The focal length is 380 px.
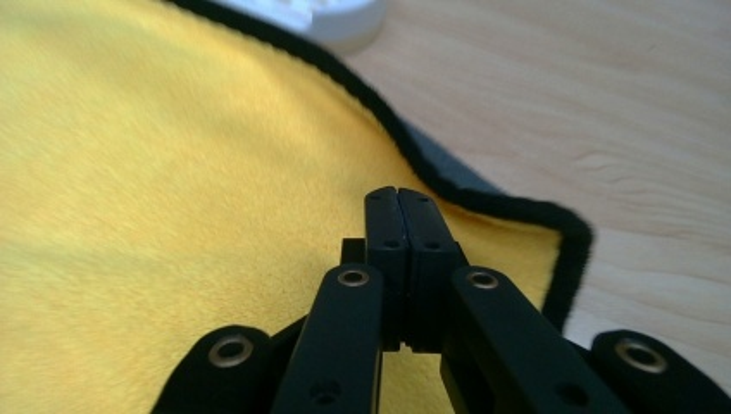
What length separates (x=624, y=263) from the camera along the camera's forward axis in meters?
0.14

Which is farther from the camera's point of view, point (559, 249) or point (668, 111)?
point (668, 111)

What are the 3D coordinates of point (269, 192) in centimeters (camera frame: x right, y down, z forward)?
(-3.7, -0.6, 14.4)

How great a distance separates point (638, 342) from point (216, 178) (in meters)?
0.14

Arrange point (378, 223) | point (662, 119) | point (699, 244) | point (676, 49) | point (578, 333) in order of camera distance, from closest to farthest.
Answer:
point (378, 223), point (578, 333), point (699, 244), point (662, 119), point (676, 49)

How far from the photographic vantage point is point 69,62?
167 mm

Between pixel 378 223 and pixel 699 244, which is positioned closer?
pixel 378 223

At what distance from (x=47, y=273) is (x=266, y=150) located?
0.08 metres

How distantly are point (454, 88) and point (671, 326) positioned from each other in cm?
12.8

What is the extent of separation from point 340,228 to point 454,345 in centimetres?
7.4

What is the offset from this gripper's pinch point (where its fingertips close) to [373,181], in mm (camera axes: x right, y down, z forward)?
(-5, -16, 38)

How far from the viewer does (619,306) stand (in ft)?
0.44

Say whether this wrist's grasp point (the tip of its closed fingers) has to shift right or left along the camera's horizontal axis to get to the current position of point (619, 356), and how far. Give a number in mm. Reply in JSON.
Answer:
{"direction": "right", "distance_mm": 30}

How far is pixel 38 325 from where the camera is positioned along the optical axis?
116 millimetres

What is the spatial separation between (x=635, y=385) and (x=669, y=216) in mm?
137

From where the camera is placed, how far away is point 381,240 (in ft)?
0.27

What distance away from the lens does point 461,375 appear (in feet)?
0.23

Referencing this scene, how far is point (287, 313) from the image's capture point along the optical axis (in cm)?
12.4

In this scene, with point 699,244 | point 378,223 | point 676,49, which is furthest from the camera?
point 676,49

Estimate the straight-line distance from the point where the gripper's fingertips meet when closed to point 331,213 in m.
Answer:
0.04

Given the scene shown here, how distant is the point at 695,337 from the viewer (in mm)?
131

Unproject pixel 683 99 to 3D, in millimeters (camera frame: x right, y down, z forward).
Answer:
(162, -55, 189)

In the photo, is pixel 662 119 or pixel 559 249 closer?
pixel 559 249

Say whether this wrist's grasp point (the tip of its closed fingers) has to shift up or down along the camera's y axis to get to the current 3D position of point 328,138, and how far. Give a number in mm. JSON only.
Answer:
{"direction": "up", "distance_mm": 35}

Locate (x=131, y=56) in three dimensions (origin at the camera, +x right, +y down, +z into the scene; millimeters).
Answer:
(-107, -69, 171)

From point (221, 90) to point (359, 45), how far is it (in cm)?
6.9

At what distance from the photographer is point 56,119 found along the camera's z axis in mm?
152
